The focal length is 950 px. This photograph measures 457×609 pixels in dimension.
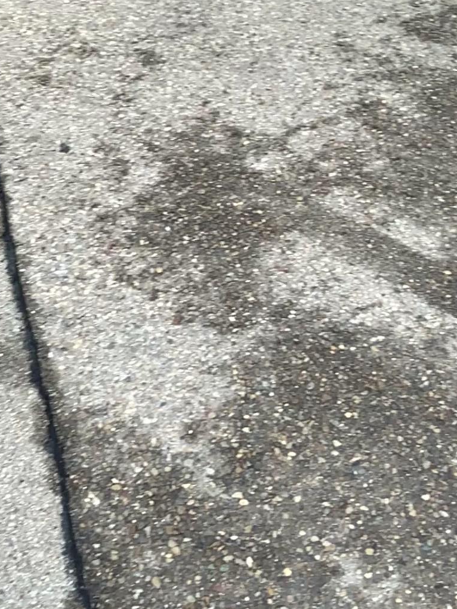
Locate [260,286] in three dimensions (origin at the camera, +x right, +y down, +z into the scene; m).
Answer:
(0.07, -0.04, 2.11)

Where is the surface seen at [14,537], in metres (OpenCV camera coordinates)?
(-0.37, 0.40, 1.67)

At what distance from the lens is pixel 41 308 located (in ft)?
6.85

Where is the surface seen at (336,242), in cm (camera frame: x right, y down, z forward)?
(25, -15, 221)

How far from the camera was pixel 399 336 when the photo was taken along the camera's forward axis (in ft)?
6.48

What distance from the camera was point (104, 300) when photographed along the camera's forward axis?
2.10 metres

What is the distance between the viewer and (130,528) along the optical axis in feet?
5.50

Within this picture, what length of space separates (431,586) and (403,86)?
1585mm

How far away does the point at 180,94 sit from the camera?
273cm

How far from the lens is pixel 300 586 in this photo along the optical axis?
5.18 feet

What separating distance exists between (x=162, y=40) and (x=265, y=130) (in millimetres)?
638

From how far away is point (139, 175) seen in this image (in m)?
2.44

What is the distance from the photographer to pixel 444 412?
182cm

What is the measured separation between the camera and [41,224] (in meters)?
2.30
